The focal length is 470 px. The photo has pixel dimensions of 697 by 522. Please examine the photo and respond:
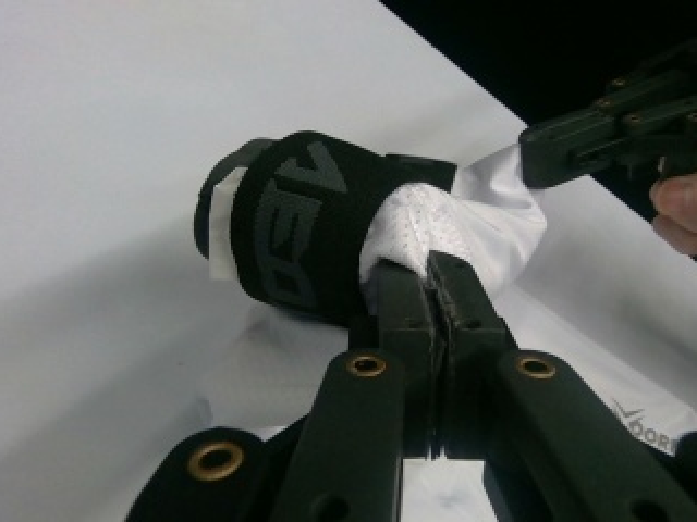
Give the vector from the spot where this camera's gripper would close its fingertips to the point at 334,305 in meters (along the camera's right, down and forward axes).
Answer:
(-0.020, 0.004, 0.008)

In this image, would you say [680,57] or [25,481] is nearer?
[25,481]

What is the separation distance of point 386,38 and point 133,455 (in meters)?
0.392

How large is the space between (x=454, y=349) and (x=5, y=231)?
18.7 cm

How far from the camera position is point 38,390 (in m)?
0.161

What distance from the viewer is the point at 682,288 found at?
370 mm

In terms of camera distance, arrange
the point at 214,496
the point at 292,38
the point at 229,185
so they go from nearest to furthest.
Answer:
the point at 214,496, the point at 229,185, the point at 292,38

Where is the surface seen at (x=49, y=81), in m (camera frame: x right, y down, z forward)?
(-0.148, -0.089, 0.244)

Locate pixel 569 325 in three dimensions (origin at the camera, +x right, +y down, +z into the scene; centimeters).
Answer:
(13.9, 4.0, 28.7)

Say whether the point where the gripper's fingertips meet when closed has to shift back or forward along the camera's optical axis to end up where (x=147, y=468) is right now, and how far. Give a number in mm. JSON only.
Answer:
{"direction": "forward", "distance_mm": 46}

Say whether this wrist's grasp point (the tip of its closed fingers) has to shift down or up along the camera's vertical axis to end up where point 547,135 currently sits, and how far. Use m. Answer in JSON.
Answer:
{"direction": "up", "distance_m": 0.062}

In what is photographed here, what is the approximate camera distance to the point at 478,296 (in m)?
0.091

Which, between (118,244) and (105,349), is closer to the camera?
(105,349)

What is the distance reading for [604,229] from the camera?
0.376m

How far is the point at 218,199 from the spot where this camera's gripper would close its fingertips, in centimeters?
5.4

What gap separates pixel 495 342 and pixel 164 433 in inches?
5.21

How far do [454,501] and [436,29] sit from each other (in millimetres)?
479

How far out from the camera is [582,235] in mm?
355

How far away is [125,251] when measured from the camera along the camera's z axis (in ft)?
0.667

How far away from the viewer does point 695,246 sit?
249 mm

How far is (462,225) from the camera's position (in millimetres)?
135

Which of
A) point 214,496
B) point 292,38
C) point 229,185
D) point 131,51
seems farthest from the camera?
point 292,38

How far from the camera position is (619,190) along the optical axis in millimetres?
428

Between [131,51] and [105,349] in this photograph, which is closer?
[105,349]

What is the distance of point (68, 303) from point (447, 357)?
15.8 cm

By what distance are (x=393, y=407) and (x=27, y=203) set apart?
19.7 centimetres

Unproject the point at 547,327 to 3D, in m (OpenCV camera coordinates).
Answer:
(0.120, 0.040, 0.278)
